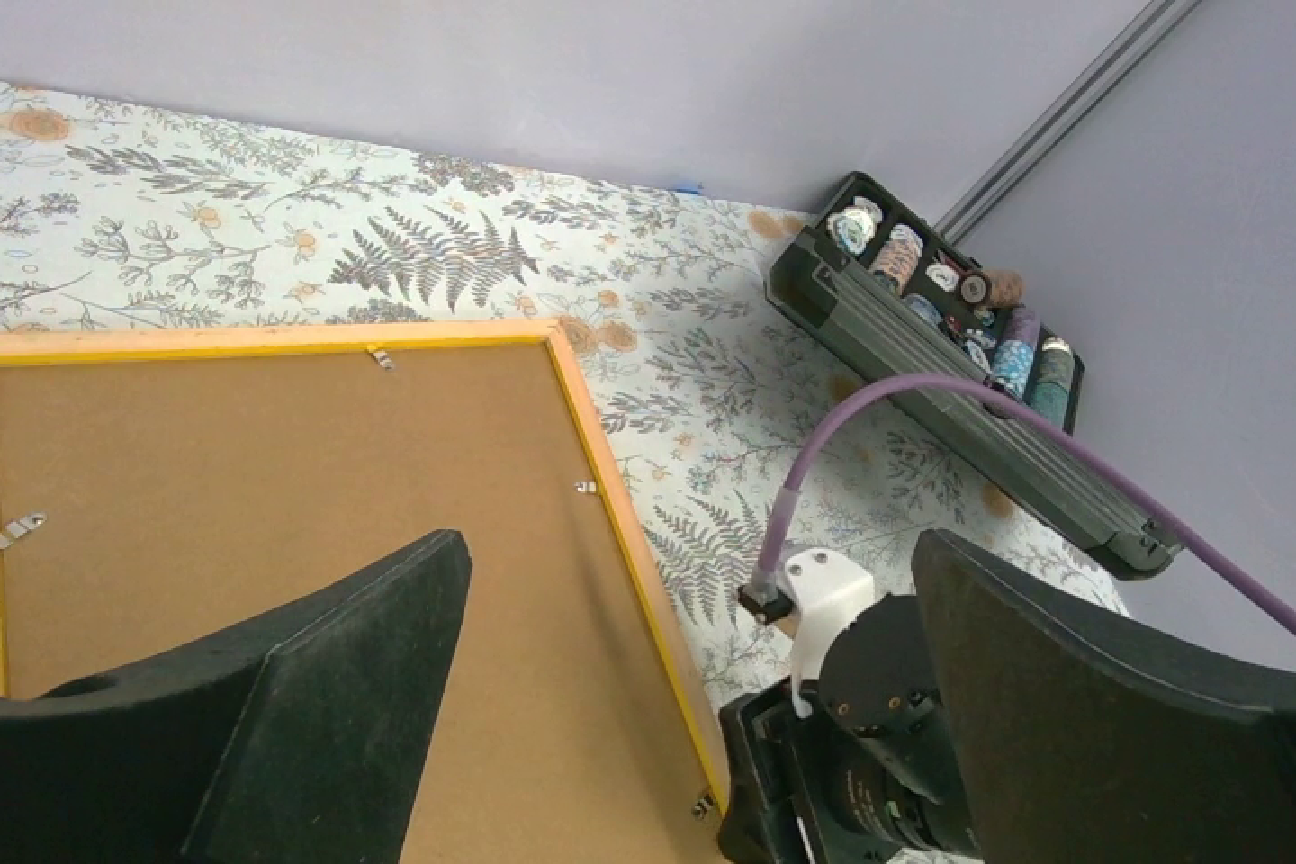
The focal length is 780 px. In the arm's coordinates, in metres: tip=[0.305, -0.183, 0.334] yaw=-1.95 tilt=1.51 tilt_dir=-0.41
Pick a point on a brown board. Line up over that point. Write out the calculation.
Brown board: pixel (227, 477)
Going straight down, the gripper lands at: (399, 816)
Offset right in the picture ≈ -0.128 m
Offset up in the picture ≈ 0.160 m
Picture right, in the arm's axes = (cos(yaw), sin(yaw)) = (cos(-1.95), sin(-1.95)) = (-0.370, -0.929)
Picture up, in the arm's axes = (-sin(yaw), cos(yaw)) = (0.929, -0.370)
Move = offset right * picture right + offset up * picture up = -0.128 * (-0.370, -0.929) + 0.160 * (0.929, -0.370) = (0.196, 0.060) m
New position = tip + move = (0.305, -0.183) + (0.196, 0.060) = (0.501, -0.123) m
Length of the move = sqrt(0.196^2 + 0.060^2) = 0.205 m
Lined up before the move (within 0.02 m)? 0.205 >= 0.02, so no
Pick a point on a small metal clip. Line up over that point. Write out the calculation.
Small metal clip: pixel (26, 522)
Going straight down, the gripper lands at: (399, 816)
Offset right in the picture ≈ -0.200 m
Offset up in the picture ≈ 0.113 m
Picture right, in the arm's axes = (cos(yaw), sin(yaw)) = (cos(-1.95), sin(-1.95)) = (-0.370, -0.929)
Picture up, in the arm's axes = (-sin(yaw), cos(yaw)) = (0.929, -0.370)
Move = offset right * picture right + offset up * picture up = -0.200 * (-0.370, -0.929) + 0.113 * (0.929, -0.370) = (0.179, 0.144) m
New position = tip + move = (0.305, -0.183) + (0.179, 0.144) = (0.484, -0.039) m
Length of the move = sqrt(0.179^2 + 0.144^2) = 0.230 m
Lined up before the move (within 0.02 m)? 0.230 >= 0.02, so no
